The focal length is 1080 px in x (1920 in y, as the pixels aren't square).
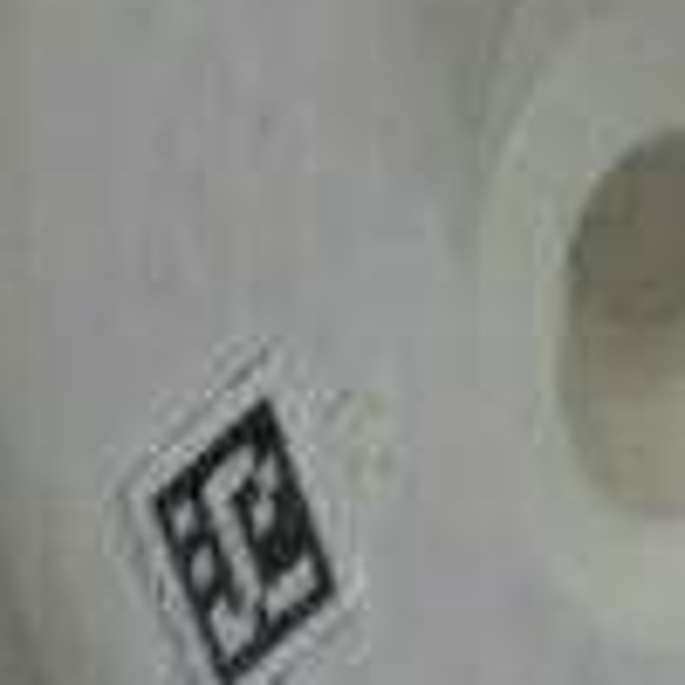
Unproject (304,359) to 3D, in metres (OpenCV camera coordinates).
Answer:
(-0.005, 0.001, 0.148)

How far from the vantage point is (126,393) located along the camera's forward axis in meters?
0.152

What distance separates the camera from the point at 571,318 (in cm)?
14.0

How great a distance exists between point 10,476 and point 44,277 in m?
0.017

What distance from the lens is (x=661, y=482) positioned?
0.121 meters

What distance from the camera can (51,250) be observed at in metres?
0.148

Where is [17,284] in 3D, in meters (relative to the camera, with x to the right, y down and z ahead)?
(-0.043, -0.004, 0.149)

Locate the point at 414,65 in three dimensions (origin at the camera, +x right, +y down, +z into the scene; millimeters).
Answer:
(9, -20, 138)

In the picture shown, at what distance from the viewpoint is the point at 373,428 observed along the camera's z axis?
5.87 inches

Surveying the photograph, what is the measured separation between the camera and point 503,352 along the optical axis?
0.117 m

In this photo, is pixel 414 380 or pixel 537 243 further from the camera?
pixel 414 380

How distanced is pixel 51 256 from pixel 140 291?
0.47 inches

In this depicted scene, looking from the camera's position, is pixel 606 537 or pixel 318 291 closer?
pixel 606 537

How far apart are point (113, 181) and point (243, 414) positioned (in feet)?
0.081

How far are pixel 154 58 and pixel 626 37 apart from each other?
0.064 meters

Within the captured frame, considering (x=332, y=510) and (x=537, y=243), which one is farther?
(x=332, y=510)

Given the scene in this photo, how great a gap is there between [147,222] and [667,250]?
6.9 cm

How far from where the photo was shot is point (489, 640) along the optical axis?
0.503 ft

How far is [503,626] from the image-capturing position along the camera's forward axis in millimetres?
153

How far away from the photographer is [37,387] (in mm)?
152

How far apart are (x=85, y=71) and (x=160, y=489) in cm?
3.4
